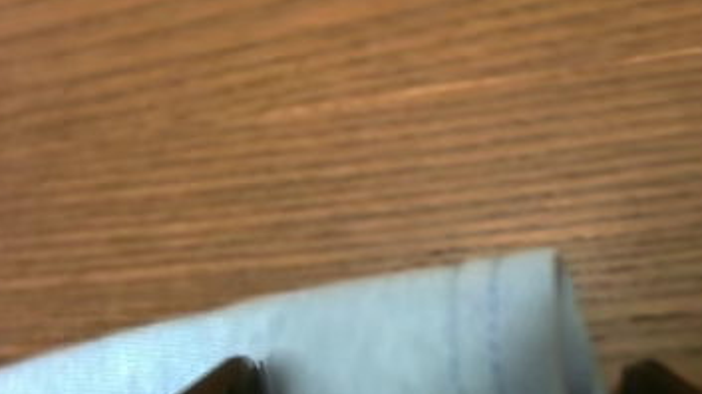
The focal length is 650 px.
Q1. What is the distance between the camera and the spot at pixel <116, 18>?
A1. 0.159 m

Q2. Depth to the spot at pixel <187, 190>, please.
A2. 0.135 m

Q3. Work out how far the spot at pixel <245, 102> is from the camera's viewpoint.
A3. 0.139 m

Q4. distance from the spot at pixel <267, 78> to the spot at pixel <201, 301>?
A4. 0.048 m

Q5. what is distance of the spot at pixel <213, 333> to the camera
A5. 0.116 m

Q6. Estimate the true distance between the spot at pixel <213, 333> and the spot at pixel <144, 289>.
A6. 0.022 m

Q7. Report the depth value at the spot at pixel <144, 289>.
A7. 0.130 m

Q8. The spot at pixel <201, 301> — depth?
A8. 0.126 m

